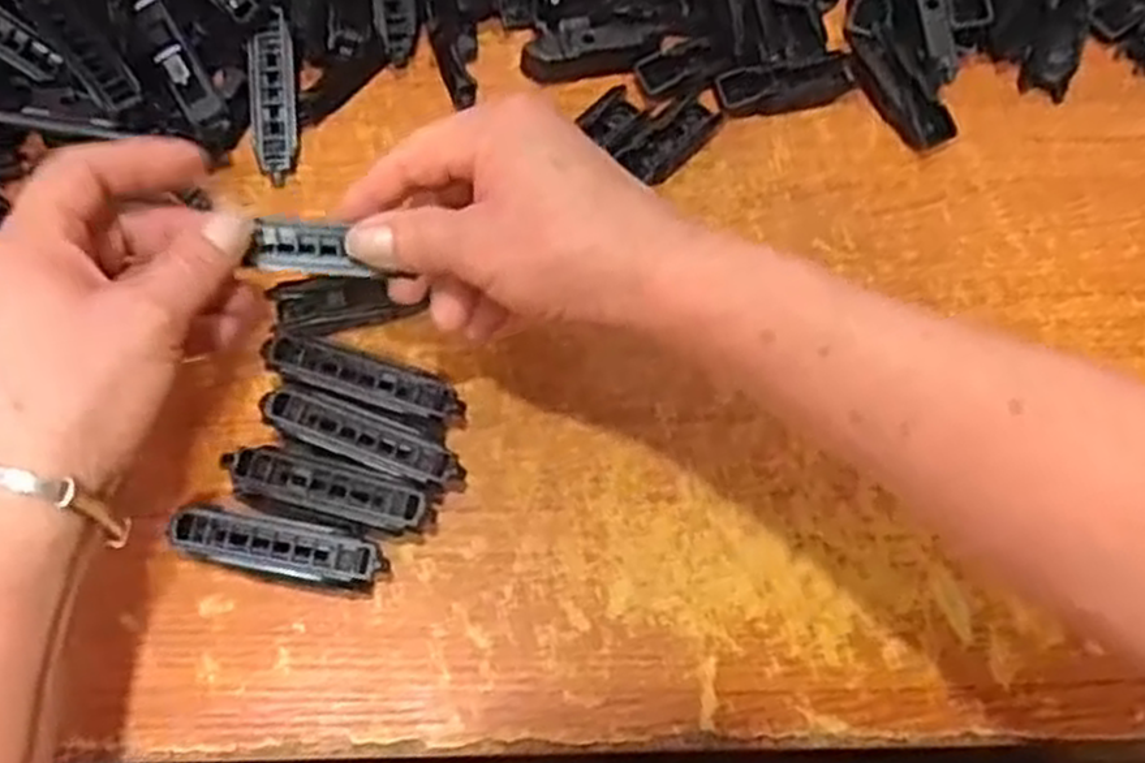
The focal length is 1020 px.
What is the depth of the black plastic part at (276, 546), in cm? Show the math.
Edge pixels: (167, 527), (385, 571)
Real size ≈ 8.4 cm
Apparent size = sqrt((385 - 167)^2 + (571 - 527)^2) = 222 px
Depth = focal length * real size / apparent size = 1020 * 8.4 / 222 = 38.6 cm
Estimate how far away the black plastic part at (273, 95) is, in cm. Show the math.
Edge pixels: (270, 6), (279, 185)
Real size ≈ 8.0 cm
Apparent size = sqrt((279 - 270)^2 + (185 - 6)^2) = 179 px
Depth = focal length * real size / apparent size = 1020 * 8.0 / 179 = 45.6 cm
